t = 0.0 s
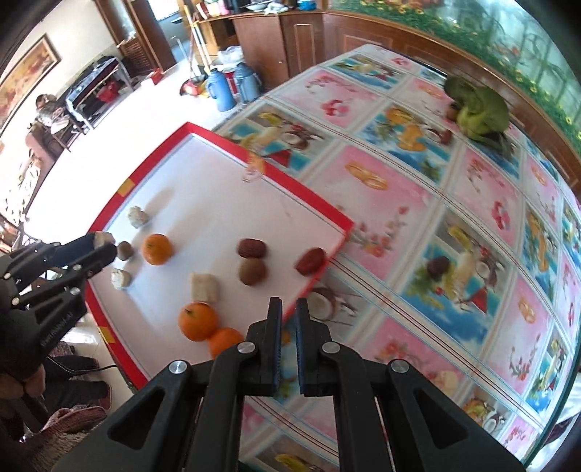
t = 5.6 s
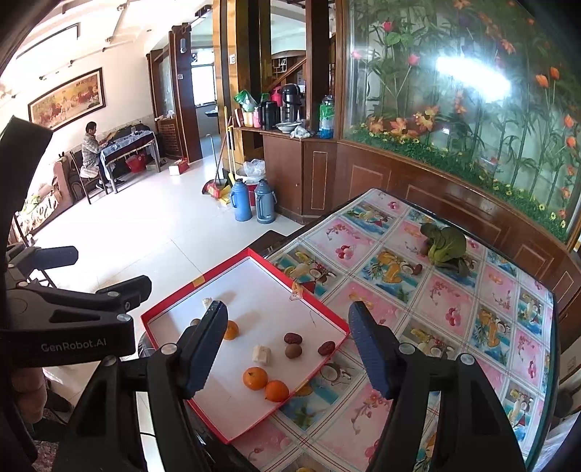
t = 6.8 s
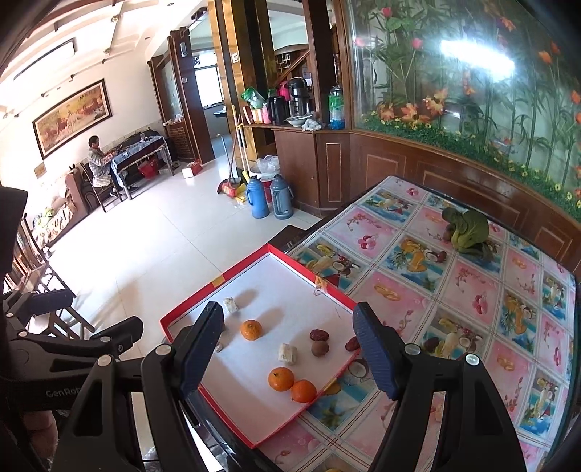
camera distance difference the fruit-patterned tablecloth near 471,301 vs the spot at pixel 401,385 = 25.5 centimetres
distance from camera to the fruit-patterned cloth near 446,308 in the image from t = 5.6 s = 36.7 centimetres
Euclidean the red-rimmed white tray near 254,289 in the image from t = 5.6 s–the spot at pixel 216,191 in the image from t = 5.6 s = 204.5 centimetres
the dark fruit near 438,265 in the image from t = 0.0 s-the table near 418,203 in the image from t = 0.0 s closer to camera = The dark fruit
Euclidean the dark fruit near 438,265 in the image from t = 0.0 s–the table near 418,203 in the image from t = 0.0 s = 7.4 centimetres
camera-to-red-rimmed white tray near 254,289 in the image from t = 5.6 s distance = 41.1 centimetres
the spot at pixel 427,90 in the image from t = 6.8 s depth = 85.7 centimetres
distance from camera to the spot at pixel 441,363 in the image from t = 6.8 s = 6.7 centimetres
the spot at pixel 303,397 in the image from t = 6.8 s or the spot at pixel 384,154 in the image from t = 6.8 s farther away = The spot at pixel 384,154 in the image from t = 6.8 s
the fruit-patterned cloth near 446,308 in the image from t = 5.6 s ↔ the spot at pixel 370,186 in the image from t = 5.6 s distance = 119.5 centimetres
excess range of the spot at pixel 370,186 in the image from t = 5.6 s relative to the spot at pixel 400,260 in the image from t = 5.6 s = 93.0 centimetres
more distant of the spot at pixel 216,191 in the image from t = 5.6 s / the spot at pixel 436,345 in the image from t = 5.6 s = The spot at pixel 216,191 in the image from t = 5.6 s
